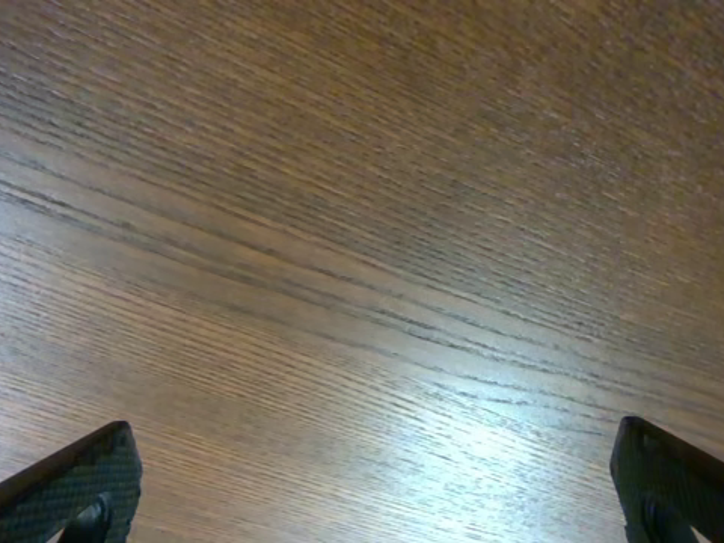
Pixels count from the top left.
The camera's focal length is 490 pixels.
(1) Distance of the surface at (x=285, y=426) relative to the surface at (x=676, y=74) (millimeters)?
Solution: 159 mm
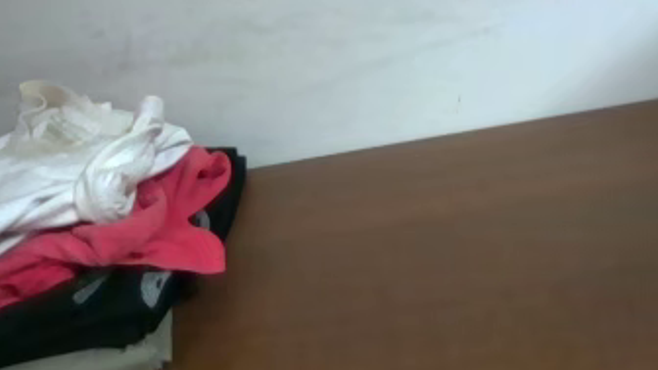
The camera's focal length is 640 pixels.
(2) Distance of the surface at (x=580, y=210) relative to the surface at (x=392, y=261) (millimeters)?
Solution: 145 mm
